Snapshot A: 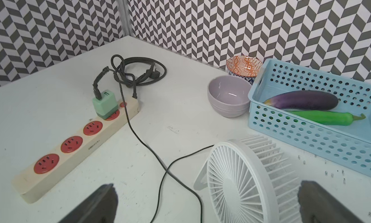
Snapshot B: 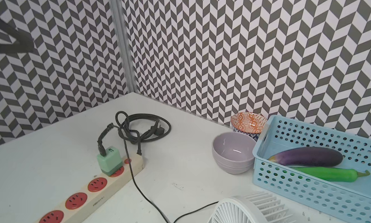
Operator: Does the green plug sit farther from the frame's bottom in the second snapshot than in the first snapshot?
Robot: no
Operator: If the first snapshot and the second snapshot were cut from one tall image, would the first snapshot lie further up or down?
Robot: down
